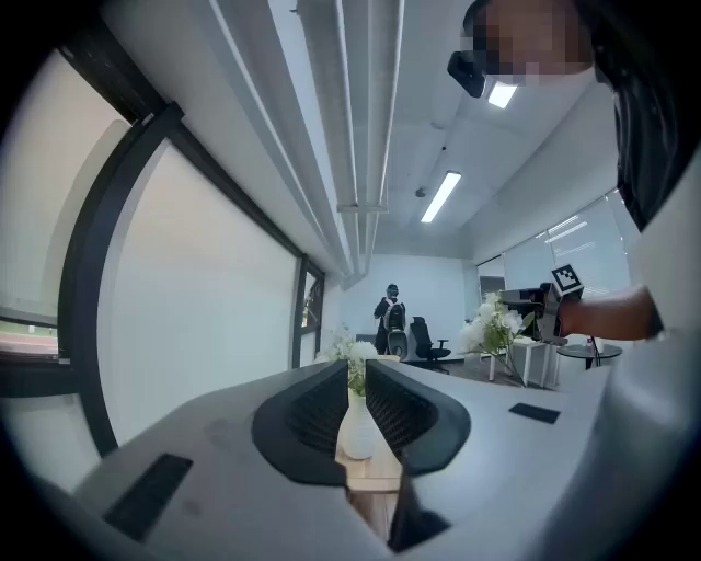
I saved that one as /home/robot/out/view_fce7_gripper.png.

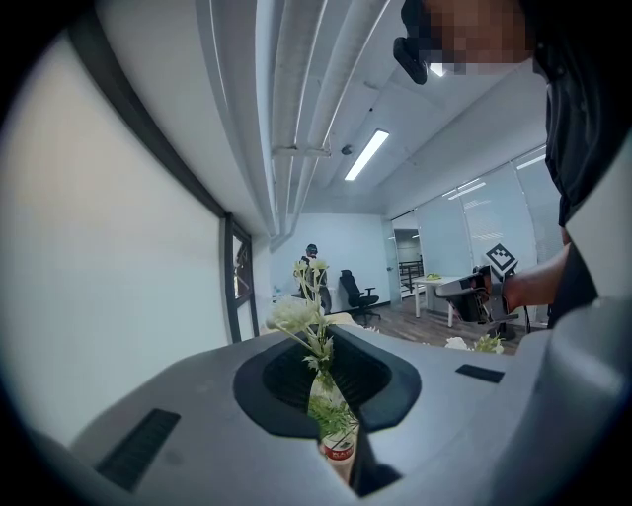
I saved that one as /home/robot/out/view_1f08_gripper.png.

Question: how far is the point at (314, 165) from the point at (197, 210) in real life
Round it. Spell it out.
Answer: Ninety-four centimetres

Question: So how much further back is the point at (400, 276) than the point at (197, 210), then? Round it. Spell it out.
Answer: Two hundred fifty-eight centimetres

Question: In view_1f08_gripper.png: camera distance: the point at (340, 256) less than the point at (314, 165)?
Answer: Nope

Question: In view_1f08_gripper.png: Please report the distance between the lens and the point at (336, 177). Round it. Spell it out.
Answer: Three hundred thirteen centimetres

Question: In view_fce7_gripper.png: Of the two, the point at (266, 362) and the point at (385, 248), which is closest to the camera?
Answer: The point at (266, 362)

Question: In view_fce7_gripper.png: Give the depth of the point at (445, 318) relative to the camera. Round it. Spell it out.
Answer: Three hundred nineteen centimetres

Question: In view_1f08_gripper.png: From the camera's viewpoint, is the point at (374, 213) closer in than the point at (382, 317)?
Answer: Nope

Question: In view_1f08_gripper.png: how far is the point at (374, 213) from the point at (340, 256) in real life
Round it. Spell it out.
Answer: One hundred fifty-two centimetres

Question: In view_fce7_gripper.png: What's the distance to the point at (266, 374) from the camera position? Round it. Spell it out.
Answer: One hundred twenty-two centimetres

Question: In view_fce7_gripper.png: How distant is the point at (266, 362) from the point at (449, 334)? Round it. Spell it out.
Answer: Three hundred thirty-seven centimetres

